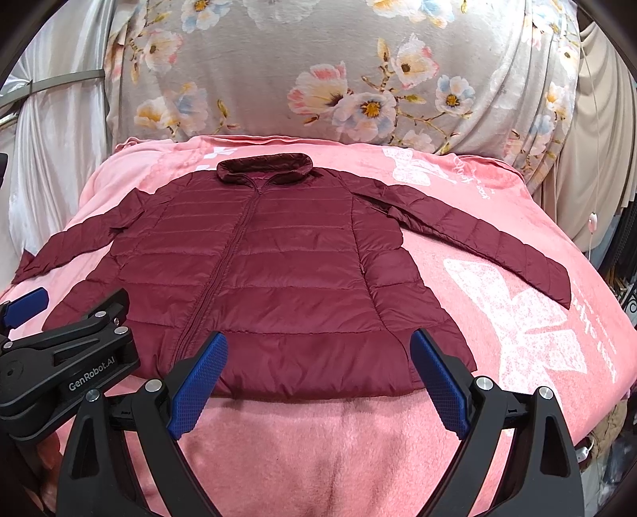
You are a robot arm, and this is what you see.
The floral cushion @ 319,80 appears at a camera distance of 56.4 centimeters.
Checking point 212,187 against point 394,109, the one with less depth is point 212,187.
Comparing point 326,110 and point 213,251, the more distant object is point 326,110.
